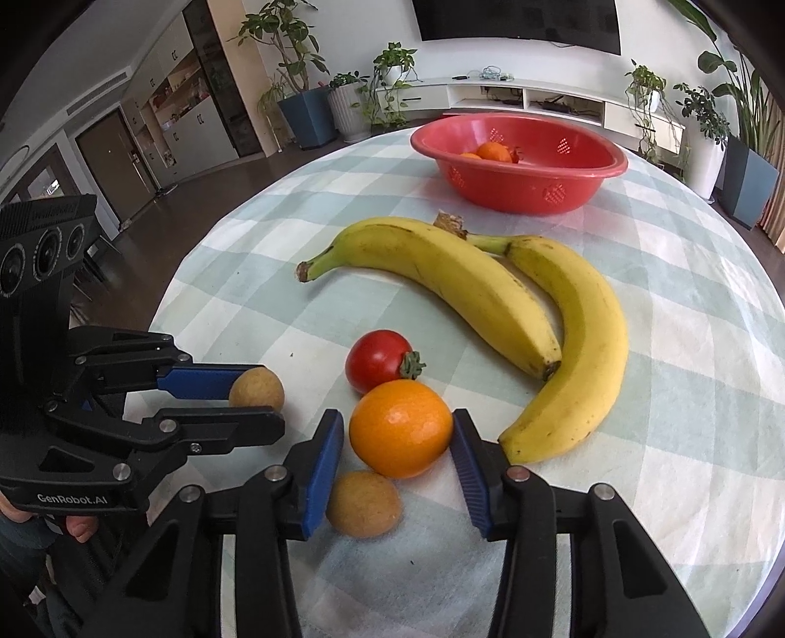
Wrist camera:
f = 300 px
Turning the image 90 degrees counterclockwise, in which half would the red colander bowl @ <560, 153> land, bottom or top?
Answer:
Top
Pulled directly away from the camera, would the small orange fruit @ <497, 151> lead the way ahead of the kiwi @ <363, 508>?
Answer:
Yes
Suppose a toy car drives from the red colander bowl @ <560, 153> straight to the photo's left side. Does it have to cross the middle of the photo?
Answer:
Yes
